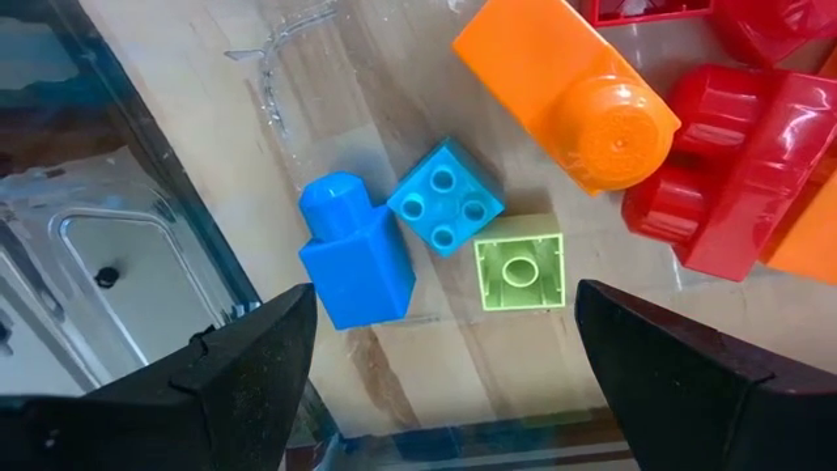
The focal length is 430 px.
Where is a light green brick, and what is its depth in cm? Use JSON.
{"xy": [518, 246], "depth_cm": 16.3}
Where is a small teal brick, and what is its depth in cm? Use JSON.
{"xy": [446, 200], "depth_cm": 15.9}
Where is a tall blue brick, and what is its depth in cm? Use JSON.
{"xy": [356, 257], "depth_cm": 16.3}
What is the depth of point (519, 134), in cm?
16.5
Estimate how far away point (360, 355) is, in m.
0.23
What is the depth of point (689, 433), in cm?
7.1
